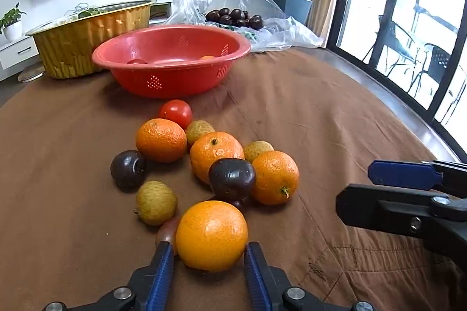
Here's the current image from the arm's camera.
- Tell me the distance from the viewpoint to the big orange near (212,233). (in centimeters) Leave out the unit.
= 11.1
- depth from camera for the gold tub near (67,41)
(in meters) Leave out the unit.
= 0.243
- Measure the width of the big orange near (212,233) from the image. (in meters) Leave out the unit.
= 0.036
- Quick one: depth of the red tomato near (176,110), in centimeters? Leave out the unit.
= 19.3
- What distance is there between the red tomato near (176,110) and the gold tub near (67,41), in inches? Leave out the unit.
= 9.3
